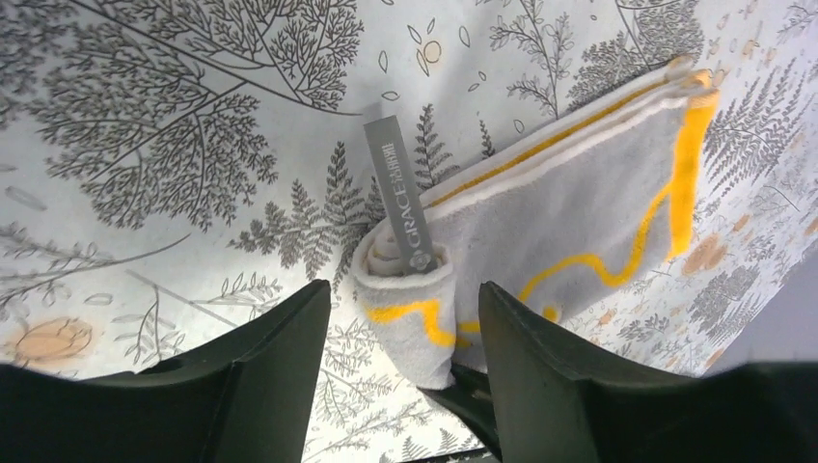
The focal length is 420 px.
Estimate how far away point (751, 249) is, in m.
0.45
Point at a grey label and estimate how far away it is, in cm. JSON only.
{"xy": [387, 149], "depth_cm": 14.8}
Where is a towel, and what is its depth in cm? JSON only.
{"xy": [558, 219], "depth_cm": 22.8}
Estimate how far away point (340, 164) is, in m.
0.15
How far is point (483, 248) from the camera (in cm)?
20.8
